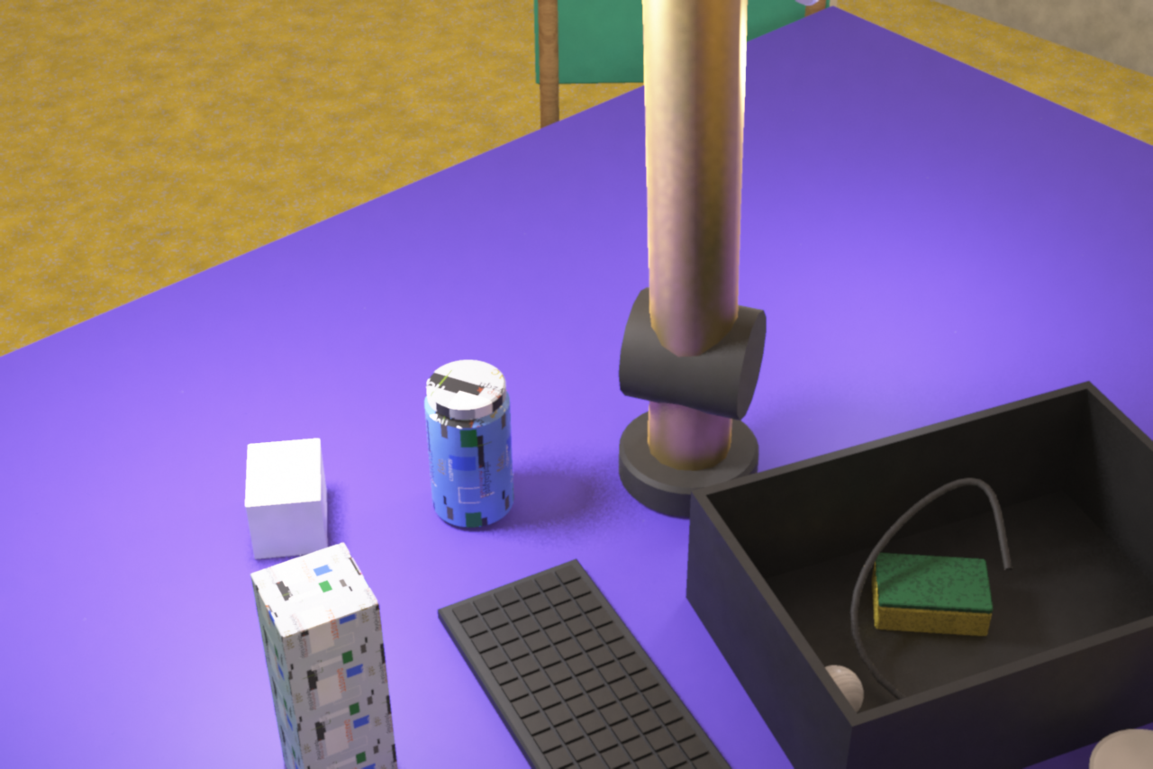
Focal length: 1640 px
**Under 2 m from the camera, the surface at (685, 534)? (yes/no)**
Yes.

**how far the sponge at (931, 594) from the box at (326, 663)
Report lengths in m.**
Around 0.51 m.

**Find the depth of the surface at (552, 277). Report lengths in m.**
Somewhere near 1.76 m.

